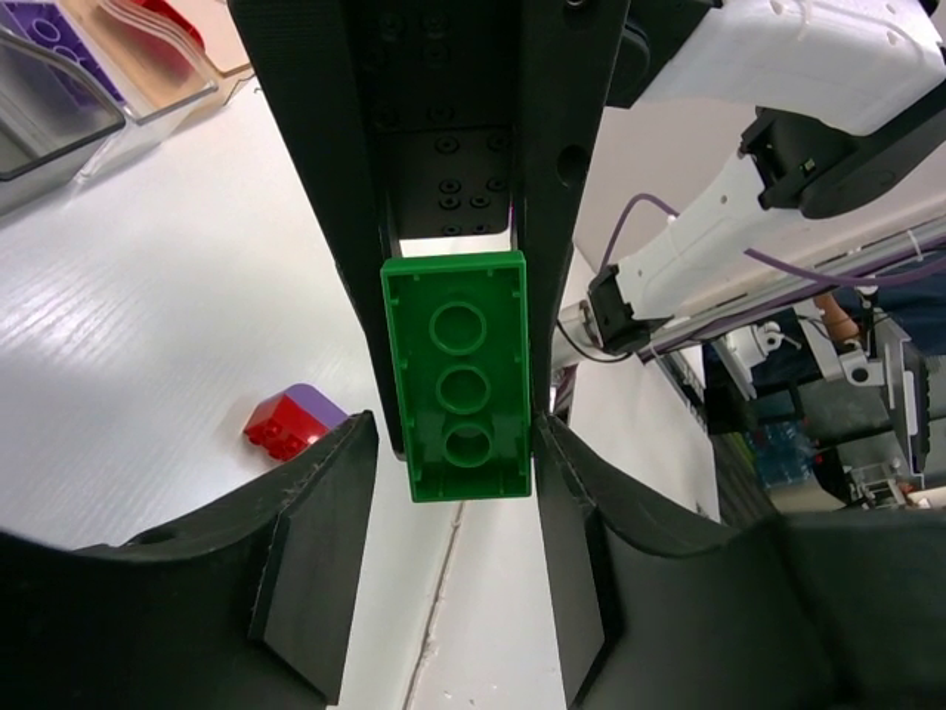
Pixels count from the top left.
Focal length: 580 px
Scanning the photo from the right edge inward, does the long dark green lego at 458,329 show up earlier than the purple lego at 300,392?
Yes
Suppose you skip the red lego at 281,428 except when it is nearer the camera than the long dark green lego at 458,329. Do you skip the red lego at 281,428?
Yes
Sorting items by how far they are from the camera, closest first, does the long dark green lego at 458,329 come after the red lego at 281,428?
No
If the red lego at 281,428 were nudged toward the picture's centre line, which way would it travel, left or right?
Right
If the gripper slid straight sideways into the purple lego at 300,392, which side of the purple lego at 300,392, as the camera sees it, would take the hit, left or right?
Right
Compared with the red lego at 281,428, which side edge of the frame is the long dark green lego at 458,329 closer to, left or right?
Right
